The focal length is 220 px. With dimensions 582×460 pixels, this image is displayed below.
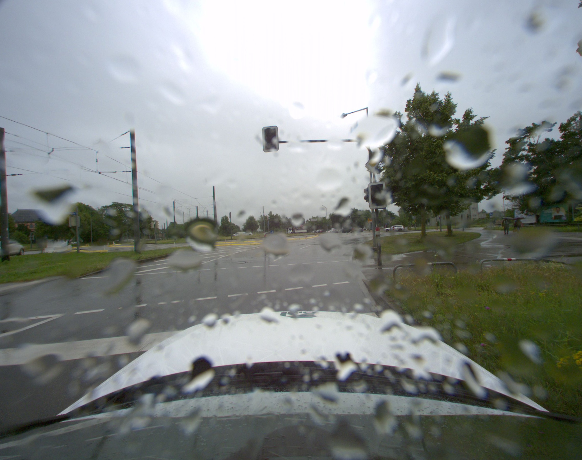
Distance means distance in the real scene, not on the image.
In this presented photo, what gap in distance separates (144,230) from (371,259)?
83084mm

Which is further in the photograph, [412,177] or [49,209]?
[49,209]

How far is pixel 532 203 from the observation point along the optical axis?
32908 millimetres

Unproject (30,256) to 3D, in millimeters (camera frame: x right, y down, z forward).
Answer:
(-21307, 2184, 17560)

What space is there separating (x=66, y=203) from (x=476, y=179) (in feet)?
270

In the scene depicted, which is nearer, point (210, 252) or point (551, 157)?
point (210, 252)

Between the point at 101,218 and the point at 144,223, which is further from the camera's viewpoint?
the point at 101,218

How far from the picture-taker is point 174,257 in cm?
1260

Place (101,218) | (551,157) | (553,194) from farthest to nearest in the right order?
(101,218)
(551,157)
(553,194)

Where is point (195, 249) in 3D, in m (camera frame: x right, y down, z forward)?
(-7.37, 1.52, 16.19)

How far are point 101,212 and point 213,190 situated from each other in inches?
2780

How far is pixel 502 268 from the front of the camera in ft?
17.2

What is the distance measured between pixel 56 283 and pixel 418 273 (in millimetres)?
10295

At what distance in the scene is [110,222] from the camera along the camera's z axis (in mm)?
72166

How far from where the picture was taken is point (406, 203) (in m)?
22.9

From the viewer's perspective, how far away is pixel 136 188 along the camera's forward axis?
14.6 meters

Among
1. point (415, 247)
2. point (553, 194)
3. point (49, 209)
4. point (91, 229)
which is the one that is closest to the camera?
point (415, 247)

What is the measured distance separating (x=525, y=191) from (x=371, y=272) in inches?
1715

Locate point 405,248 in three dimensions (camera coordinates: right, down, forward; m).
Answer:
(6.70, 1.20, 13.25)

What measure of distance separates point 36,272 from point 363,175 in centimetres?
1442

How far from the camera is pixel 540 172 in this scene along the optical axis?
32.8m

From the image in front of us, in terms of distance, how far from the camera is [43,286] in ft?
21.1

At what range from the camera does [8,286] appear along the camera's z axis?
6694 mm
